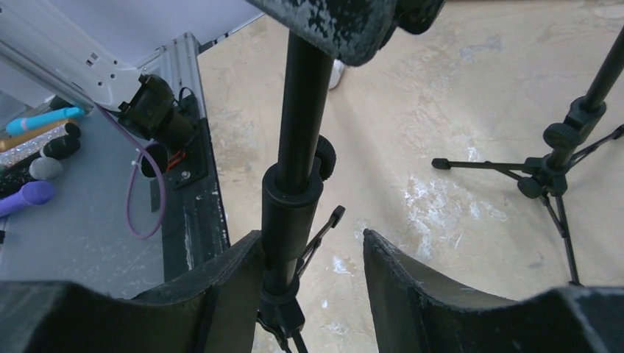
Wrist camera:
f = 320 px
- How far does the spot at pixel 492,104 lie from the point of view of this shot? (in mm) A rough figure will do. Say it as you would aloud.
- Four hundred four millimetres.
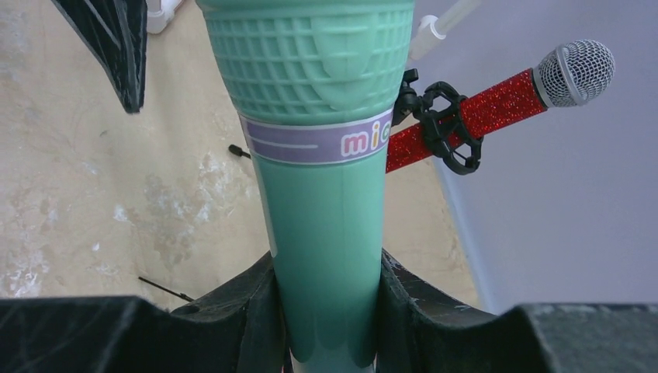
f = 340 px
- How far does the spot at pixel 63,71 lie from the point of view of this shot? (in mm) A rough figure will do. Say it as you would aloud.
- Four hundred forty-two millimetres.
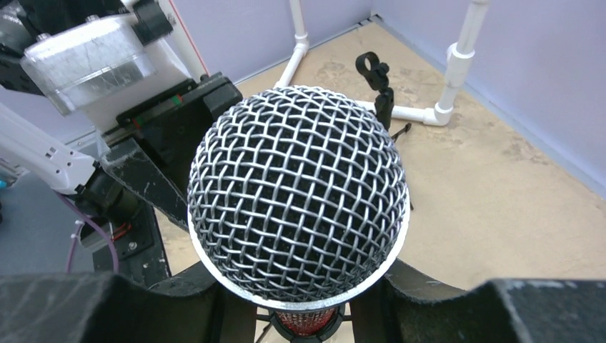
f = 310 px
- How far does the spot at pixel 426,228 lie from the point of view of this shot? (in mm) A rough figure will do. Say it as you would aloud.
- Five hundred twenty-nine millimetres.
